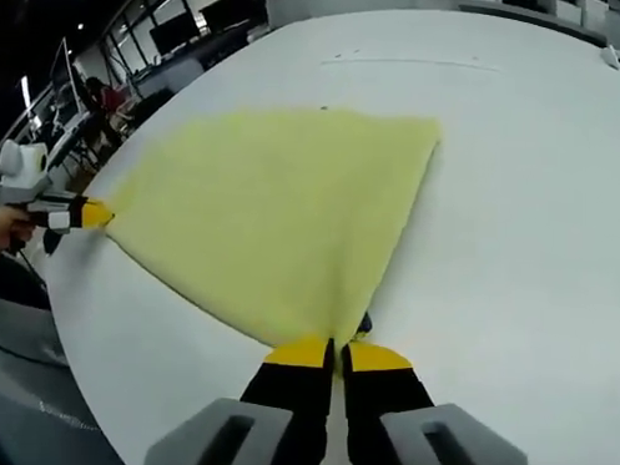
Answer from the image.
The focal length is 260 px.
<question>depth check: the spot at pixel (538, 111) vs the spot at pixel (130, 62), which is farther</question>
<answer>The spot at pixel (130, 62).</answer>
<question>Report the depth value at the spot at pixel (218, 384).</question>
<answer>13.2cm.</answer>
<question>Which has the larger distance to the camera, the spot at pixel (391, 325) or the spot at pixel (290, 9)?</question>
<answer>The spot at pixel (290, 9).</answer>
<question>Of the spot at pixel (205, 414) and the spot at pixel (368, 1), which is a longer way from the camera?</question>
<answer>The spot at pixel (368, 1).</answer>
